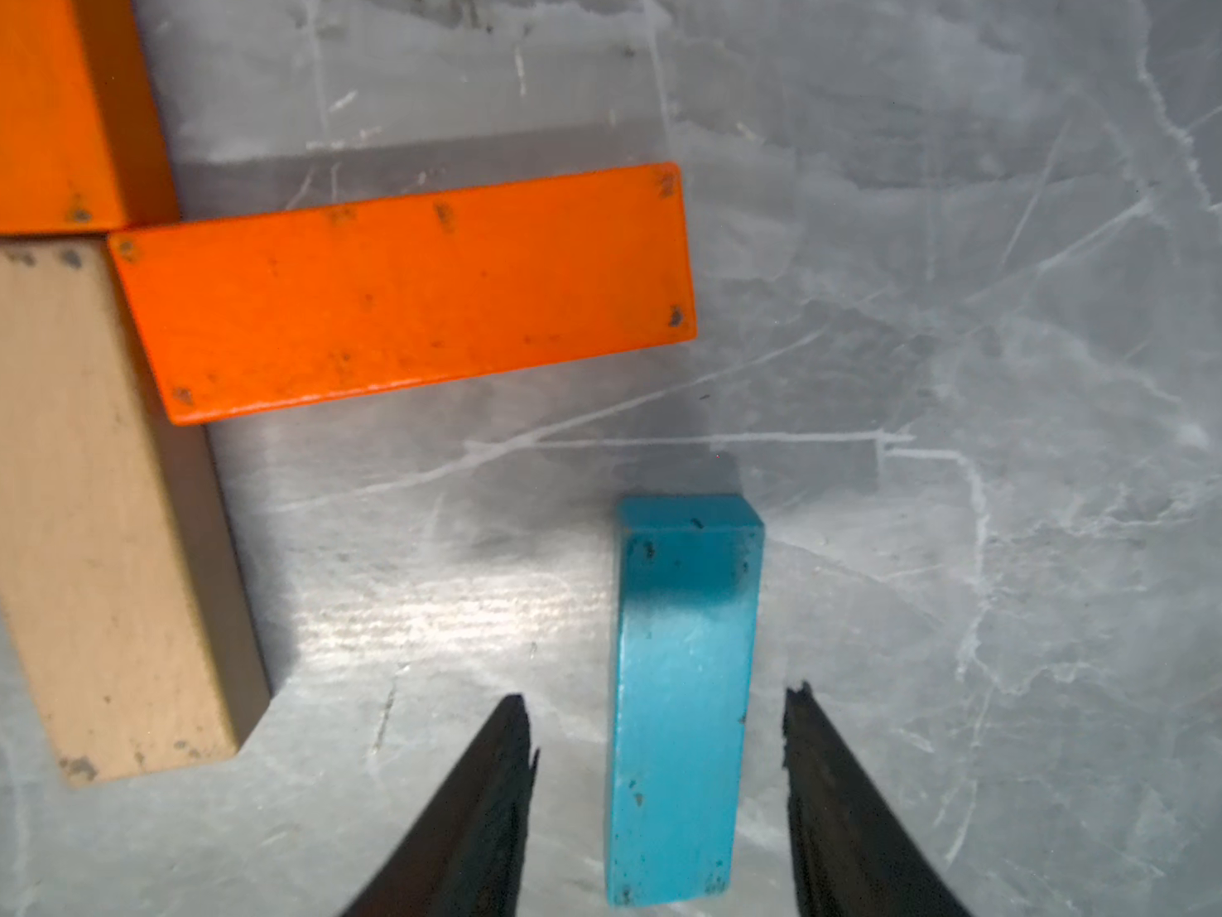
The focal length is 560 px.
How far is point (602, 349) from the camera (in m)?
0.101
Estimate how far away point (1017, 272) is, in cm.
12.6
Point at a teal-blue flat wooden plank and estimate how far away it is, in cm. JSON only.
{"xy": [687, 594], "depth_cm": 11.2}
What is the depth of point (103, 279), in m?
0.086
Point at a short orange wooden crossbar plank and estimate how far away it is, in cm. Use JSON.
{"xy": [406, 293], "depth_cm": 9.4}
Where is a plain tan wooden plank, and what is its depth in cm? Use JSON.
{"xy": [71, 507], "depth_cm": 9.3}
